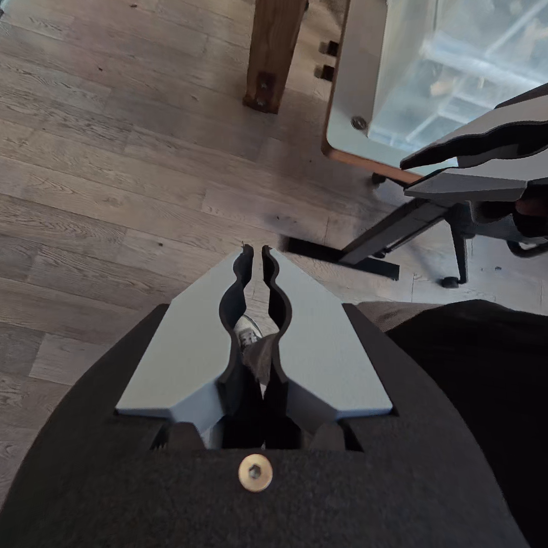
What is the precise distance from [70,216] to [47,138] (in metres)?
0.392

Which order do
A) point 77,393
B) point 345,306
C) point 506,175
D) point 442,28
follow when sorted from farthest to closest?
1. point 442,28
2. point 506,175
3. point 345,306
4. point 77,393

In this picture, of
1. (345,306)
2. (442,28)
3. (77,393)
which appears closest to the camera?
(77,393)

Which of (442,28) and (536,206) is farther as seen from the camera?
(442,28)

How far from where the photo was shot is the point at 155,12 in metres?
1.465

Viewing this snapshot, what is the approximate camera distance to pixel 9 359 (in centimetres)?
97.8

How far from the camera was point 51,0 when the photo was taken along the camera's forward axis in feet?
4.455

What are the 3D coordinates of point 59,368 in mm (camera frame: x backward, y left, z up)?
(-1004, 821, -362)

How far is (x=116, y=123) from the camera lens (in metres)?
1.278

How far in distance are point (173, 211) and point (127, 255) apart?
276 millimetres

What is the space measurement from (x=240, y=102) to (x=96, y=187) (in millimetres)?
825

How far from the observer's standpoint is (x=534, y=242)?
97.8 cm

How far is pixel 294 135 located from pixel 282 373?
5.169 feet

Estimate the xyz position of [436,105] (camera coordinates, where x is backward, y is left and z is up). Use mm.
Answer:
(-497, -275, 287)

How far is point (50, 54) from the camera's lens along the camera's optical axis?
1291 millimetres

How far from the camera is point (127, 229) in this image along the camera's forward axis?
1177 millimetres

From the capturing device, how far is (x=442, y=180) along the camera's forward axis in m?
0.193

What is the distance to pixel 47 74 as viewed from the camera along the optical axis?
1.265 metres

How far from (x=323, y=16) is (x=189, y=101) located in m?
1.026

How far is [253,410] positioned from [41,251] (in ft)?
4.299

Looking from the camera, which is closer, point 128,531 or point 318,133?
point 128,531

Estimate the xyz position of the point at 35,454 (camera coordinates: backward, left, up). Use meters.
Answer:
(-0.052, 0.048, -0.036)

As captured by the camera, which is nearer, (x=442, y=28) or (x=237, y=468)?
(x=237, y=468)
